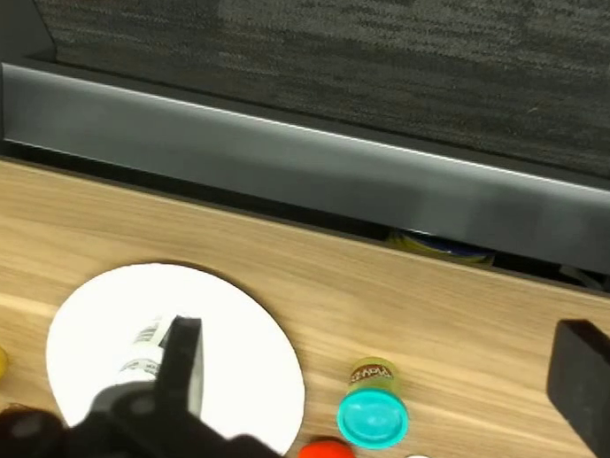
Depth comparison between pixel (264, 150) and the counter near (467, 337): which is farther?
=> Pixel (264, 150)
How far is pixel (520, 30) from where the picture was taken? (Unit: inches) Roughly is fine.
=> 56 in
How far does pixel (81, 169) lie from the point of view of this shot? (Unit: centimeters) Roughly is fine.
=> 136 cm
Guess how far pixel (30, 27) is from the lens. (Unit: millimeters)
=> 1471 mm
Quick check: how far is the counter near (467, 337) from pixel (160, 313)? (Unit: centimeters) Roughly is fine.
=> 24 cm
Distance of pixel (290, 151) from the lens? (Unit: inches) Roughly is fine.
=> 52 in
